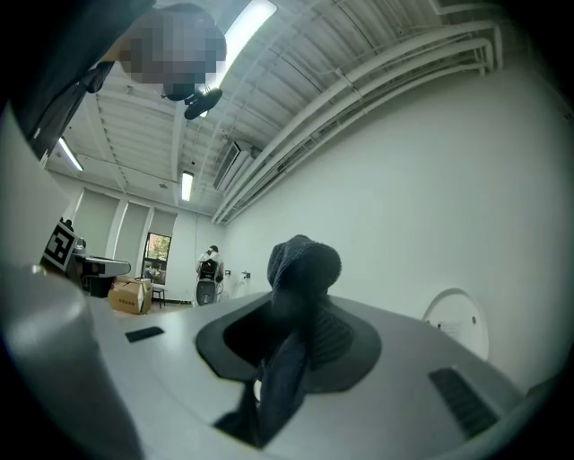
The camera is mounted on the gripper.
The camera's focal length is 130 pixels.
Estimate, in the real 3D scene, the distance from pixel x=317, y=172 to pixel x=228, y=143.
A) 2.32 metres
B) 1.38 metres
B
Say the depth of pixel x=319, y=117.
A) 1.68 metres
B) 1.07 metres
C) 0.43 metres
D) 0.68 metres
B
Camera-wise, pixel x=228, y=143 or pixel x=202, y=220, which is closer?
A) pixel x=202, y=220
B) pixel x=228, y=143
B
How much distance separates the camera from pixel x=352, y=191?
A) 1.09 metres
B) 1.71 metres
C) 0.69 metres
A
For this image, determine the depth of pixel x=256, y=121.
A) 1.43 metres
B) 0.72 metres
A
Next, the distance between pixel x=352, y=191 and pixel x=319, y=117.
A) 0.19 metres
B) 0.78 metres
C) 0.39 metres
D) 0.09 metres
B
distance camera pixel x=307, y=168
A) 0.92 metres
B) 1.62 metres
B
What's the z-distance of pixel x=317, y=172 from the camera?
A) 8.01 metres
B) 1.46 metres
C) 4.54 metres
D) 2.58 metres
B
